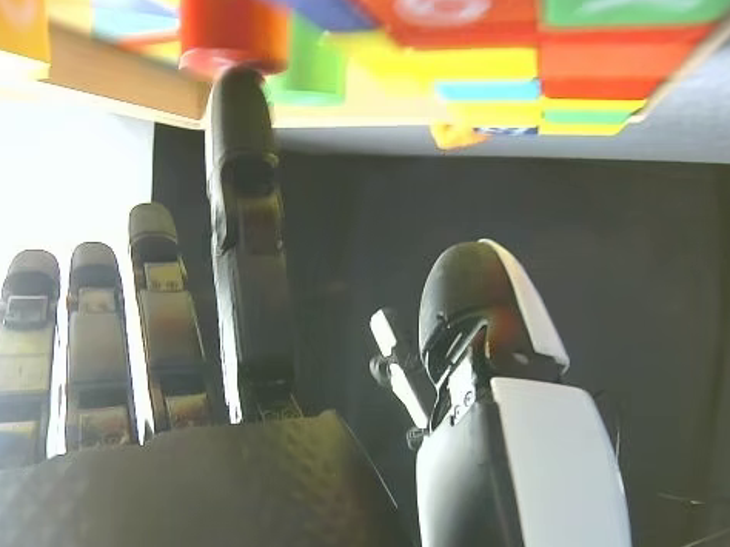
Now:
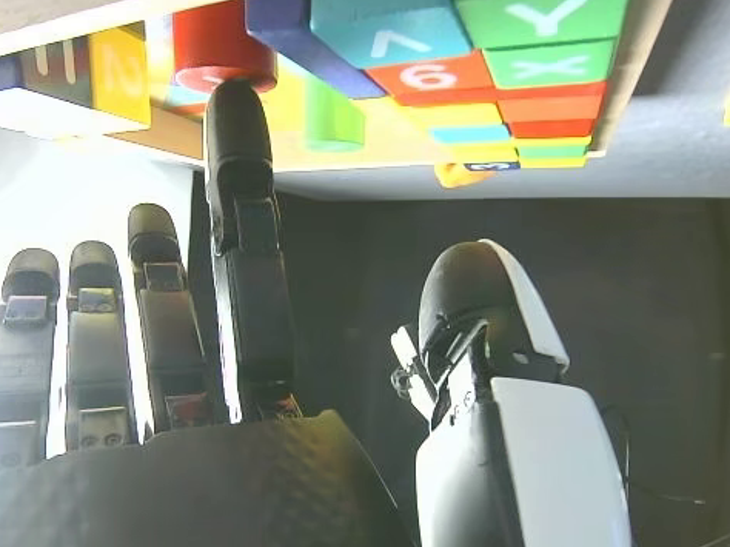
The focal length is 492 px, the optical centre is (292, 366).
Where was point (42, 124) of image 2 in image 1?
out of view
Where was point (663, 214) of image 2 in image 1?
[667, 180]
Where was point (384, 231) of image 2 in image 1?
[370, 190]
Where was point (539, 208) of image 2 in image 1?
[538, 169]
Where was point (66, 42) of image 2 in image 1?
out of view
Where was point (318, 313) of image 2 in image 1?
[298, 277]
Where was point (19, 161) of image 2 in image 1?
out of view
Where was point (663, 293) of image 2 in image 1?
[660, 265]
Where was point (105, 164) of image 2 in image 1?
[51, 110]
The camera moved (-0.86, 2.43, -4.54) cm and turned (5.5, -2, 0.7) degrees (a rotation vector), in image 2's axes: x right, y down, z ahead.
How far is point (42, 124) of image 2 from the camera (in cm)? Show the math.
Match in image 1: out of view, so can't triangulate
Depth by eye ≈ 19.1 cm
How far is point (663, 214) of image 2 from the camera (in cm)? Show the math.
Match in image 1: (667, 180)
Lens distortion: too large to triangulate
Depth by eye ≈ 73.6 cm
